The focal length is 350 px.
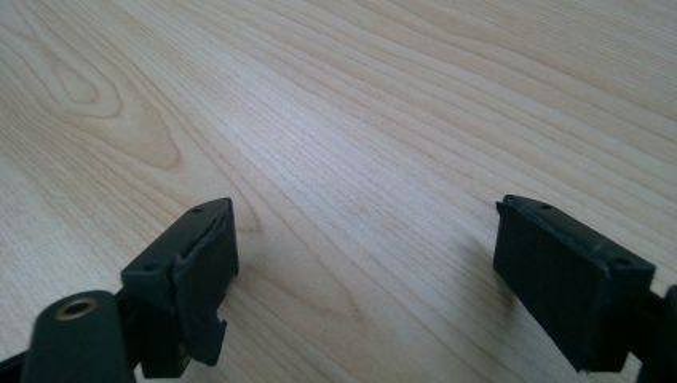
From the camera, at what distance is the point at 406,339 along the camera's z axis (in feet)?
0.32

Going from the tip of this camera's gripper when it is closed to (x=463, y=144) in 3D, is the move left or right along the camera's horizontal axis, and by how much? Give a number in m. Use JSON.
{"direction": "right", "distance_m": 0.038}

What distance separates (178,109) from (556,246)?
13.3 cm

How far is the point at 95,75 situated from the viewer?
0.475ft

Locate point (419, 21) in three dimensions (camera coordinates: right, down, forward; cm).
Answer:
(3.8, -7.9, 16.2)

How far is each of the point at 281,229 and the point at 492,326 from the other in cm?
7.0

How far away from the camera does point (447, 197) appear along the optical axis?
0.388 feet

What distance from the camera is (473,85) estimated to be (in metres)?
0.14

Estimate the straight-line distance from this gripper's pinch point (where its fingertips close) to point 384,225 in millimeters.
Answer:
8

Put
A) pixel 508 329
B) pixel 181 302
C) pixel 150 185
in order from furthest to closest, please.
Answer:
pixel 150 185, pixel 508 329, pixel 181 302

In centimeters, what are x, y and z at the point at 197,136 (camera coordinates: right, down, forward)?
(-5.3, -2.1, 13.0)

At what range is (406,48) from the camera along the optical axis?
0.15 m

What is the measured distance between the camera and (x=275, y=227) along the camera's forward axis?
0.11 m

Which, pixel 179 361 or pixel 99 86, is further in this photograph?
pixel 99 86

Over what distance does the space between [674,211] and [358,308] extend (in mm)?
112

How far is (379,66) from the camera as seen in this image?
5.81 inches

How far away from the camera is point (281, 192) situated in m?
0.12

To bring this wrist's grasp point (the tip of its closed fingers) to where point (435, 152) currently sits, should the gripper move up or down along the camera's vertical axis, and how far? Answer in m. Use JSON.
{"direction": "up", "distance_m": 0.021}

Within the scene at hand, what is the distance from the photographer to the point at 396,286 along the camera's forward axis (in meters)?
0.10

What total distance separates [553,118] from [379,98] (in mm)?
68

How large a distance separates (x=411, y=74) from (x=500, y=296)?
0.09m

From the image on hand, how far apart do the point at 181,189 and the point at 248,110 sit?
0.04 metres

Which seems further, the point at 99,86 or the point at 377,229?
the point at 99,86

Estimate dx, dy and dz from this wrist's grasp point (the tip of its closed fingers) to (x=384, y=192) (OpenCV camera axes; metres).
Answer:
(0.007, -0.006, 0.007)

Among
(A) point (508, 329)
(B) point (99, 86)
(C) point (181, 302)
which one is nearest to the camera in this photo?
(C) point (181, 302)

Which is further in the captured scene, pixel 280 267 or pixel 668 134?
pixel 668 134

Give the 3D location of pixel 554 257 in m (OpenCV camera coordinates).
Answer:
(0.044, 0.013, 0.069)
